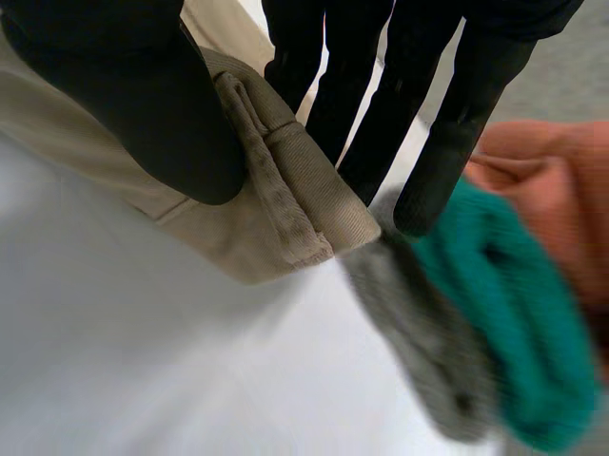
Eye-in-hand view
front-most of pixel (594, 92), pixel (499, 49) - Pixel (499, 49)
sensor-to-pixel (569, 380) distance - 200 millimetres
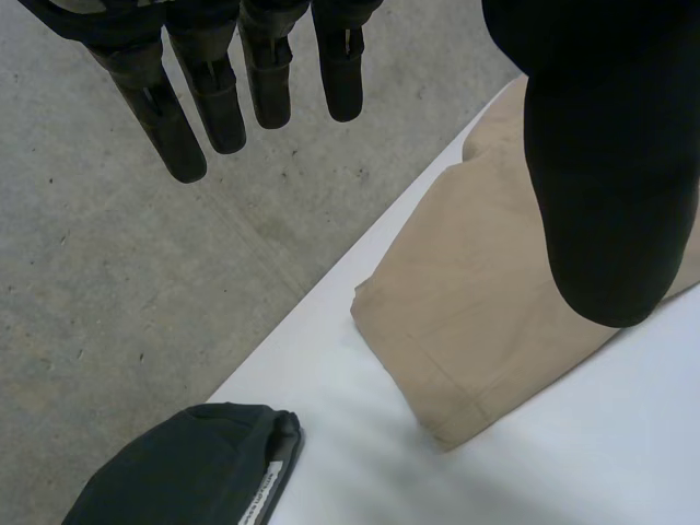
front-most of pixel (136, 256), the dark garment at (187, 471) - The dark garment at (187, 471)
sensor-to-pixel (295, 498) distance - 293 millimetres
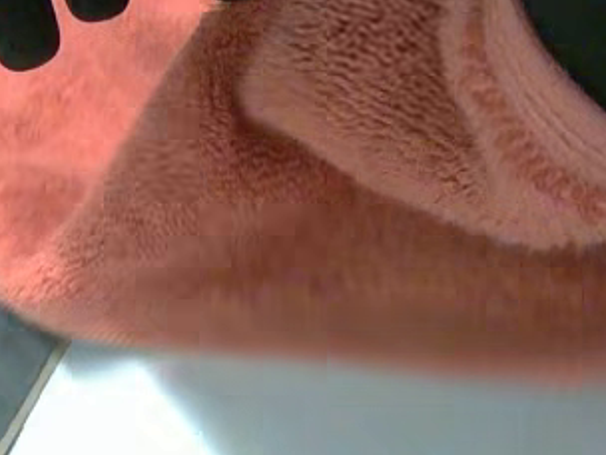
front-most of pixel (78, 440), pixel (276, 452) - Pixel (276, 452)
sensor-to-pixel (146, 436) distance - 188 millimetres
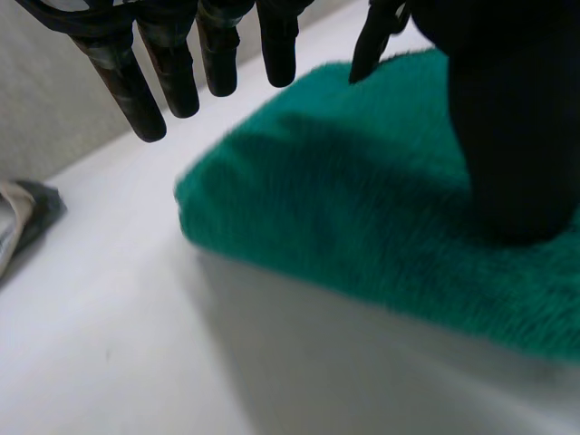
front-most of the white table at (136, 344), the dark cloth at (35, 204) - The white table
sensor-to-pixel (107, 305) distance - 220 millimetres
